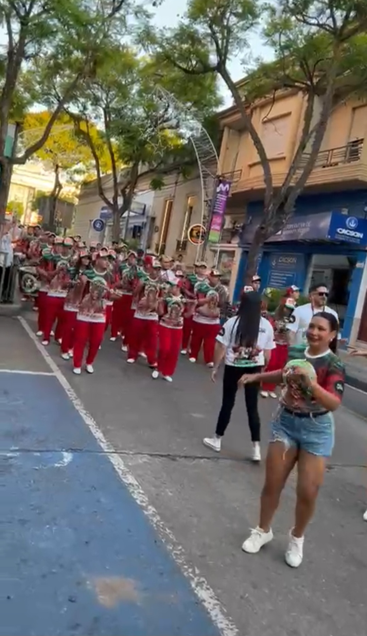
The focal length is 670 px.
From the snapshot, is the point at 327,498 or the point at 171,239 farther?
the point at 171,239

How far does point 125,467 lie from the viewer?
215 inches

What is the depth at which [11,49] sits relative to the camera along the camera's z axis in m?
13.8

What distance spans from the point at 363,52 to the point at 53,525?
14.4 metres

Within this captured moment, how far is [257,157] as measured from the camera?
80.5ft

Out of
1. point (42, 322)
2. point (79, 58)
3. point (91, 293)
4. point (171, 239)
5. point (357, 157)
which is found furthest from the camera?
point (171, 239)

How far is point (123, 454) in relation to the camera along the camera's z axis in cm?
580

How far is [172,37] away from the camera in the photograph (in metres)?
17.6

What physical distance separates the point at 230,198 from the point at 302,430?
22.9 metres

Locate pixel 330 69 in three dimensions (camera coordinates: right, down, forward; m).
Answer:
(3.35, -5.68, 15.22)

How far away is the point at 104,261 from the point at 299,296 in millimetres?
8280

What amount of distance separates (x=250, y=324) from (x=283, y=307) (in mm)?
4224

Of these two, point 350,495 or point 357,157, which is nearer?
point 350,495

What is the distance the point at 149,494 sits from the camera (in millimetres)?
4980

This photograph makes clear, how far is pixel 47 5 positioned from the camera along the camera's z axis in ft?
42.2

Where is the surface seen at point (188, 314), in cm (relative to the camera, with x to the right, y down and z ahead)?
(9, -7, 1170)

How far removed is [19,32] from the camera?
13.5 meters

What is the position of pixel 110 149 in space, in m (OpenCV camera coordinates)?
(-2.77, -6.42, 25.44)

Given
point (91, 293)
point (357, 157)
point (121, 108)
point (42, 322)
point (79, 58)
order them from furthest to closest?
point (121, 108) > point (357, 157) > point (79, 58) > point (42, 322) > point (91, 293)

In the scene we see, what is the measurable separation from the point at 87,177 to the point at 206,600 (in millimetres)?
41795

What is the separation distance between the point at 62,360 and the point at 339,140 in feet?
45.9

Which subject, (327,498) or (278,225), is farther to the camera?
(278,225)

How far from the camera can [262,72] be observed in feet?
59.0
